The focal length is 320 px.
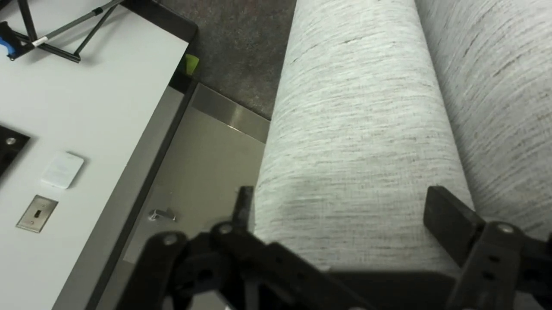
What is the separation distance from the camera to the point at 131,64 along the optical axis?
147.4cm

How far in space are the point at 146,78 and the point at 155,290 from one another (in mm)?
1576

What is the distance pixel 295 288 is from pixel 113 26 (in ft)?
5.680

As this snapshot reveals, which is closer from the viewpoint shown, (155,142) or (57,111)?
(57,111)

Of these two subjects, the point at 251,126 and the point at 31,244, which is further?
the point at 251,126

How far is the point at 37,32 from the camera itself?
4.217 feet

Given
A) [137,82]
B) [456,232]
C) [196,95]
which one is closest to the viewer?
[456,232]

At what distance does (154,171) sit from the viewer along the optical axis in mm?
1725

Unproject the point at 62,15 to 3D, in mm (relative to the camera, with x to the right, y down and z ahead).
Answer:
(-922, -605, 1367)

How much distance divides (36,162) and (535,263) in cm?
142.5

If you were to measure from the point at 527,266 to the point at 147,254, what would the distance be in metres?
0.130

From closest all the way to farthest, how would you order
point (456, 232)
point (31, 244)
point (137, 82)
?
point (456, 232), point (31, 244), point (137, 82)

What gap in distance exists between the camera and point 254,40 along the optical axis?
5.536ft

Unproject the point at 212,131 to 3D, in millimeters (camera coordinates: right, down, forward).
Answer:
(-412, -156, 2034)

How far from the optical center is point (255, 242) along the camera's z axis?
10.5cm

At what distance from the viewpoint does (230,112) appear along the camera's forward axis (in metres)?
2.095

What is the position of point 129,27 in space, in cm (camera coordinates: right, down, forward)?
(-71.2, -62.2, 153.2)

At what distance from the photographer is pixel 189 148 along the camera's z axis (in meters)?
1.922

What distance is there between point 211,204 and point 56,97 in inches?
36.93

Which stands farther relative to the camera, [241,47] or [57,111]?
[241,47]

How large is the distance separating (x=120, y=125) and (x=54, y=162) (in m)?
0.288

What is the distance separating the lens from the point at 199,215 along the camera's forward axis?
1808 millimetres

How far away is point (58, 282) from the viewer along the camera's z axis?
1086 mm
